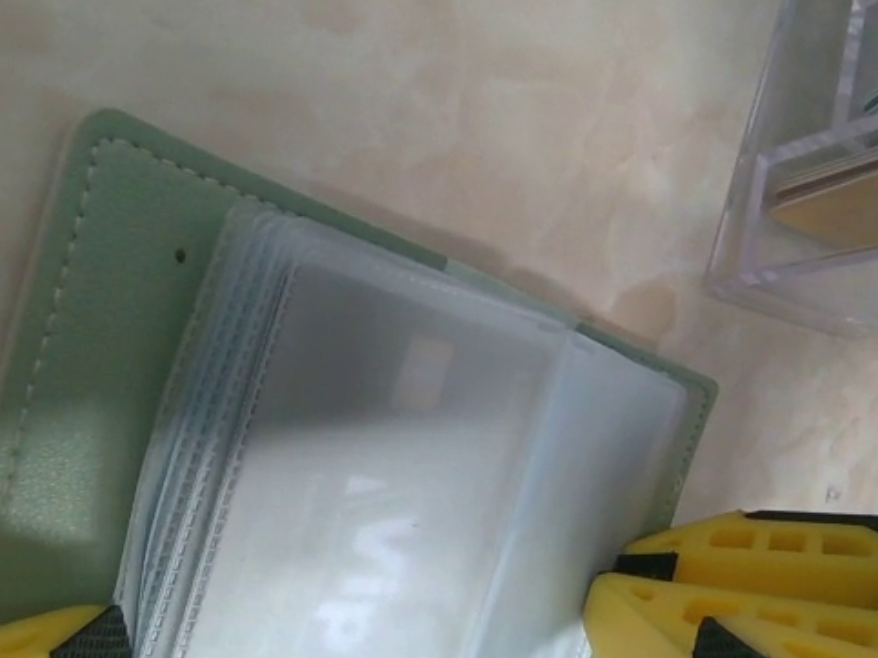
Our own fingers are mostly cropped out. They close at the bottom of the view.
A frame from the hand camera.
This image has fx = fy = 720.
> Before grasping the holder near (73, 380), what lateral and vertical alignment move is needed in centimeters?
4.4 to the left, 3.2 up
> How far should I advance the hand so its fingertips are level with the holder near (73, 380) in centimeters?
1.3
